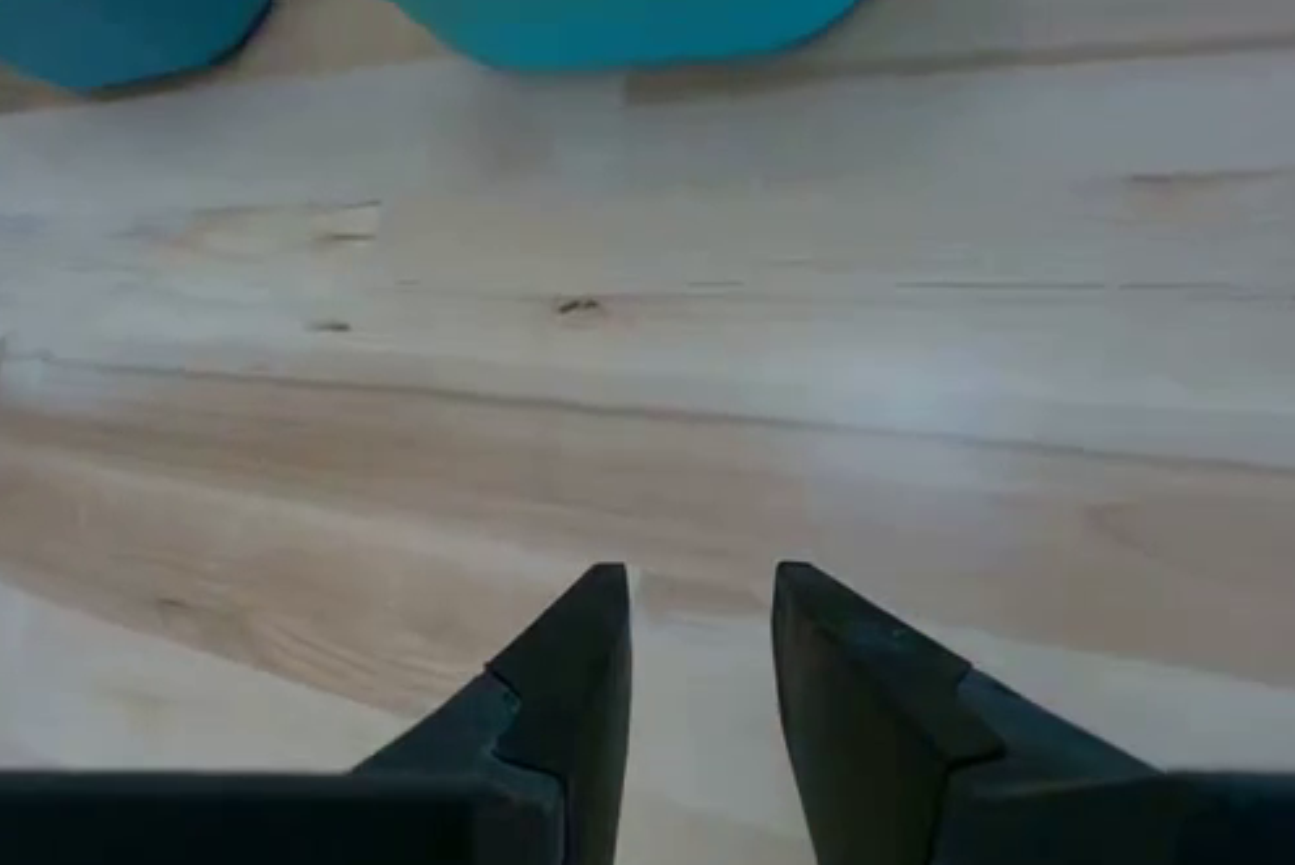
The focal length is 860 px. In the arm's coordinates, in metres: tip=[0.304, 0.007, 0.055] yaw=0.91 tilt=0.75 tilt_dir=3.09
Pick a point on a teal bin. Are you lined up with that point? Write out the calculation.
Teal bin: pixel (95, 35)
Where the gripper would land if it went straight down: (823, 628)
Error right in the picture ~ -0.203 m
Error up in the picture ~ 0.181 m
Picture right, in the arm's axes = (cos(yaw), sin(yaw)) = (cos(0.91), sin(0.91)) = (0.614, 0.790)
Picture up, in the arm's axes = (-sin(yaw), cos(yaw)) = (-0.790, 0.614)
Move = error right * picture right + error up * picture up = -0.203 * (0.614, 0.790) + 0.181 * (-0.790, 0.614) = (-0.268, -0.049) m
Goal = tip + move = (0.304, 0.007) + (-0.268, -0.049) = (0.036, -0.042) m
Length of the move = sqrt((-0.268)**2 + (-0.049)**2) = 0.272 m
Lined up (within 0.02 m)? 0.272 >= 0.02, so no
